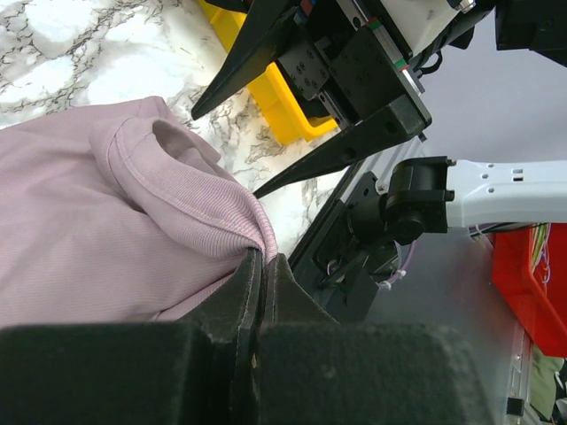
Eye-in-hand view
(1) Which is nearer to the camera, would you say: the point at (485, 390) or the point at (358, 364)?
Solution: the point at (358, 364)
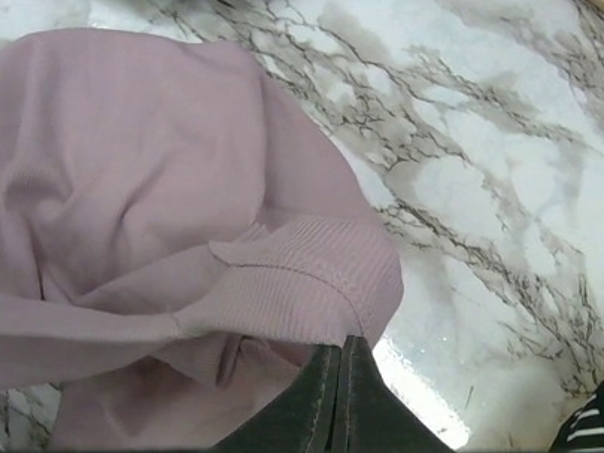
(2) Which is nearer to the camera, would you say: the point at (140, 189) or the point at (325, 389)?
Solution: the point at (325, 389)
